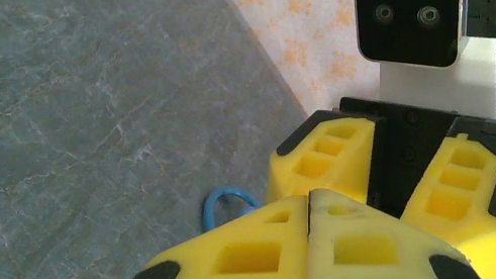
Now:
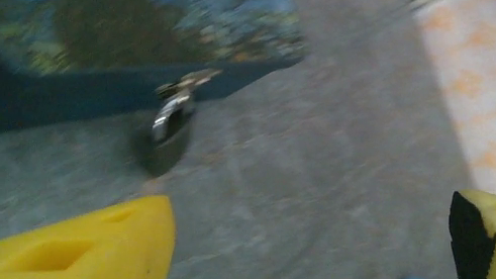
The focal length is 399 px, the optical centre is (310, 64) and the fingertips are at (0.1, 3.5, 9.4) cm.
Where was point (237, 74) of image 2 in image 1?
out of view
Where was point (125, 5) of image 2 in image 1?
out of view
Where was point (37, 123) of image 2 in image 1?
out of view
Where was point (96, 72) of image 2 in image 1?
out of view
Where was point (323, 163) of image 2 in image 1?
[79, 123]
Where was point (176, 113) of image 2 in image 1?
out of view
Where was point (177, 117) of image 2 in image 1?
out of view
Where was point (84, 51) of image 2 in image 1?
out of view
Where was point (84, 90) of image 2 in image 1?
out of view
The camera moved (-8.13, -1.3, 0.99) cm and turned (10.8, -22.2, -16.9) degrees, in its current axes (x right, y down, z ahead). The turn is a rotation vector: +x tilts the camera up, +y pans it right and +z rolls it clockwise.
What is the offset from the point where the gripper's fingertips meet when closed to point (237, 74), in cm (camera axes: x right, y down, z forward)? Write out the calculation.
In image 1: out of view, so can't triangulate
Depth by eye ≈ 23.0 cm
Right of the camera = (x − centre x) × depth ÷ focal length = (237 − 310) × 23.0 ÷ 399 = -4.2 cm
Down from the camera = (y − centre y) × depth ÷ focal length = (74 − 64) × 23.0 ÷ 399 = 0.6 cm
Offset = (right, down, depth) − fingertips = (-4.2, 0.6, 23.0) − (0.1, 3.5, 9.4) = (-4.3, -2.9, 13.6) cm
Between the fingers? no
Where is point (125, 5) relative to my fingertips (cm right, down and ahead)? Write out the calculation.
In image 1: out of view, so can't triangulate
Depth by eye ≈ 16.0 cm
Right of the camera = (x − centre x) × depth ÷ focal length = (125 − 310) × 16.0 ÷ 399 = -7.4 cm
Down from the camera = (y − centre y) × depth ÷ focal length = (5 − 64) × 16.0 ÷ 399 = -2.4 cm
Offset = (right, down, depth) − fingertips = (-7.4, -2.4, 16.0) − (0.1, 3.5, 9.4) = (-7.5, -5.9, 6.6) cm
Between the fingers? no
